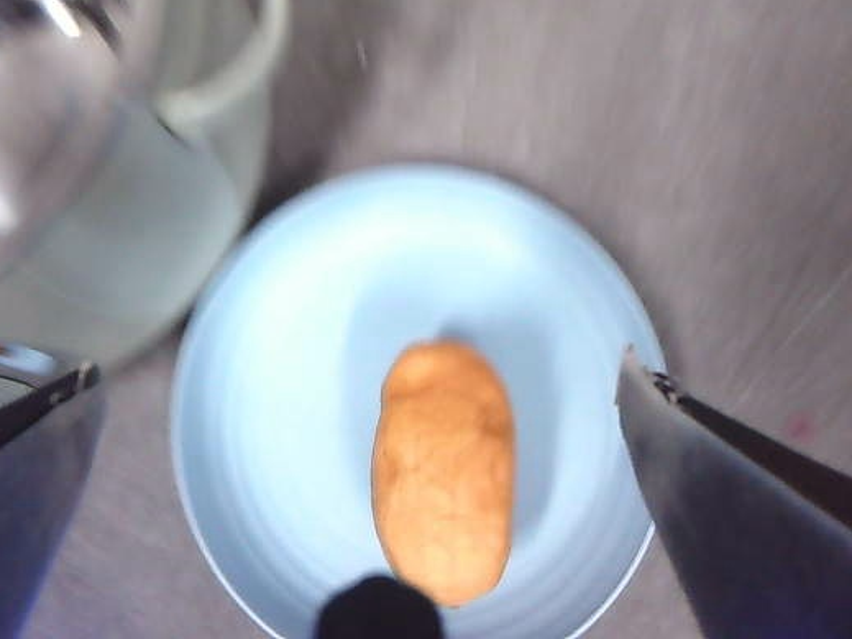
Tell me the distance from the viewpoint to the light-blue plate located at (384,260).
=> The depth is 33.3 centimeters.
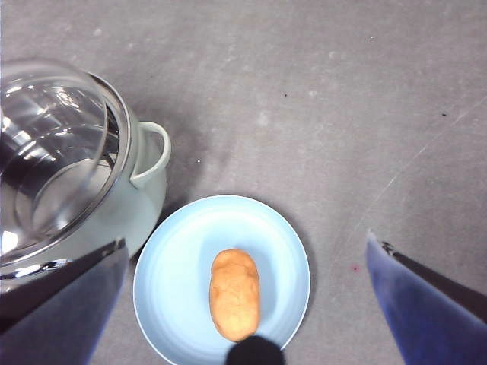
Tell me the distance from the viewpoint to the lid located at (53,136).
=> The depth is 45.0 centimeters.
